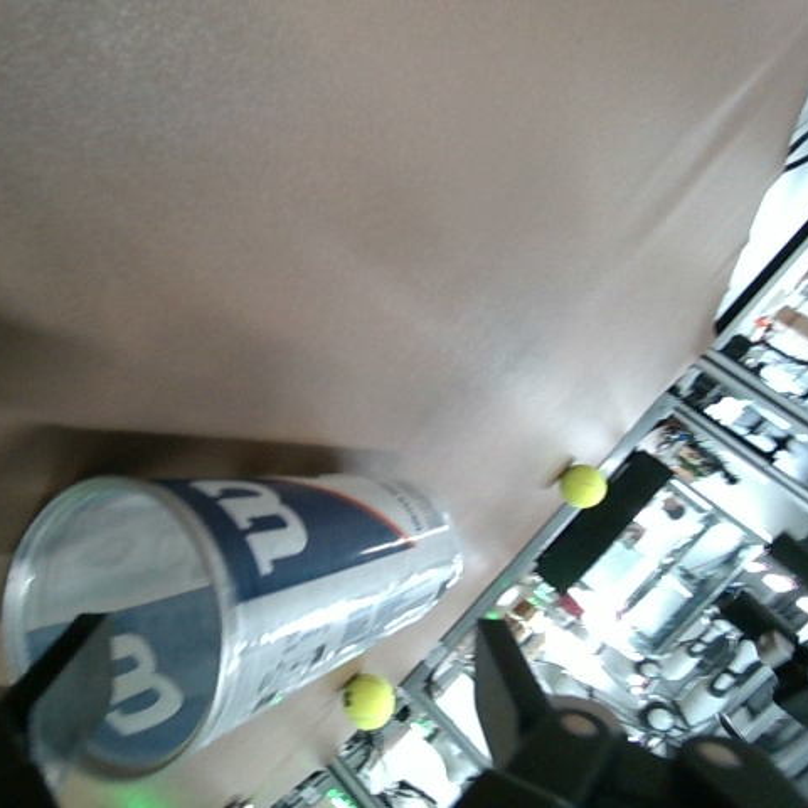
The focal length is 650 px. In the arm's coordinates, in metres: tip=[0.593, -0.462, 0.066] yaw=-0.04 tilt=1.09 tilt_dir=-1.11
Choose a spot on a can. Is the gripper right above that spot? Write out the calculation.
Can: at (241, 588)
Where the gripper would land: (271, 631)
Offset right in the picture ≈ 0.000 m
Offset up in the picture ≈ 0.014 m
Picture right, in the arm's axes = (cos(yaw), sin(yaw)) = (cos(-0.04), sin(-0.04)) = (0.999, -0.040)
Picture up, in the arm's axes = (-sin(yaw), cos(yaw)) = (0.040, 0.999)
Move = offset right × picture right + offset up × picture up = 0.000 × (0.999, -0.040) + 0.014 × (0.040, 0.999) = (0.001, 0.014) m
Target = tip + move = (0.593, -0.462) + (0.001, 0.014) = (0.594, -0.448) m
Distance to move = √(0.001² + 0.014²) = 0.014 m
Lined up (within 0.02 m)? 0.014 < 0.02, so yes
